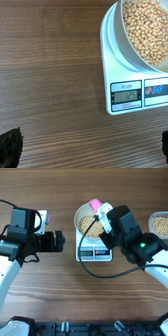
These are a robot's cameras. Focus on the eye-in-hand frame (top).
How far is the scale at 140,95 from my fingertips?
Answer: approx. 22.1 centimeters
